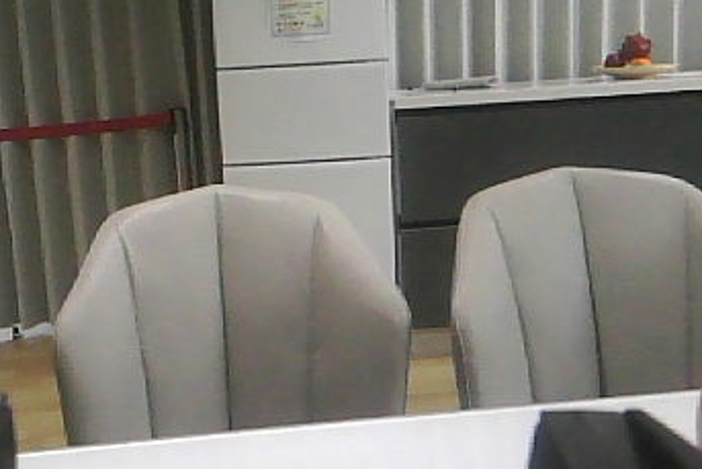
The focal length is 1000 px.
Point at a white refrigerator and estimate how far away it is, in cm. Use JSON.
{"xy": [299, 13], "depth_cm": 325.6}
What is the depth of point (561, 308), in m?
1.433
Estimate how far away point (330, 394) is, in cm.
138.6
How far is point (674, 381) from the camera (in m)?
1.420
